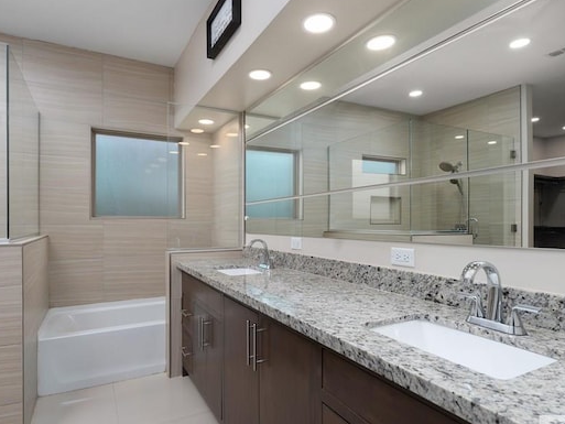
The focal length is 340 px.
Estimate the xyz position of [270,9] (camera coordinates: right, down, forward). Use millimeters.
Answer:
(-60, -961, 1629)

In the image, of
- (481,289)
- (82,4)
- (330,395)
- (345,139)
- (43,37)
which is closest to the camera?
(330,395)

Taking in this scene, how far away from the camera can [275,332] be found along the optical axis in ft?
4.17

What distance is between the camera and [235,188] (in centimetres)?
307

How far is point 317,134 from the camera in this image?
7.19 ft

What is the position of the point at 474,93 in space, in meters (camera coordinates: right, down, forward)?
(0.69, -0.43, 1.27)

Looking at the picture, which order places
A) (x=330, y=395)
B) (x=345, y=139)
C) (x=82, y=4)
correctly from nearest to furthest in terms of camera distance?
(x=330, y=395)
(x=345, y=139)
(x=82, y=4)

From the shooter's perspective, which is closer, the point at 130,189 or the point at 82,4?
the point at 82,4

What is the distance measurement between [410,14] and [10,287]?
2413mm

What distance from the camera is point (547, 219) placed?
1.06m

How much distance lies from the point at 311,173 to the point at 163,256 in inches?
81.8

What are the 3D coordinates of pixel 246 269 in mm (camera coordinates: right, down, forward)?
(-270, 423, 2475)

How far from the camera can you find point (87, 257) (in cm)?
323

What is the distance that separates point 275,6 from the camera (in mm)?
1582

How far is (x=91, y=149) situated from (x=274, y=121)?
6.48ft

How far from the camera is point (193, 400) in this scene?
225cm

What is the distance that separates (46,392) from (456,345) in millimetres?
2663

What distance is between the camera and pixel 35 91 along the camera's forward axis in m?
3.07

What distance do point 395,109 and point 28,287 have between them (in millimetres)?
2321

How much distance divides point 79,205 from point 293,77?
7.87 feet

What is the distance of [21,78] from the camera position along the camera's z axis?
2703 millimetres

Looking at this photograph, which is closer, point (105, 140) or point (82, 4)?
point (82, 4)

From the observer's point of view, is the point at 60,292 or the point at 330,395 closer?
the point at 330,395
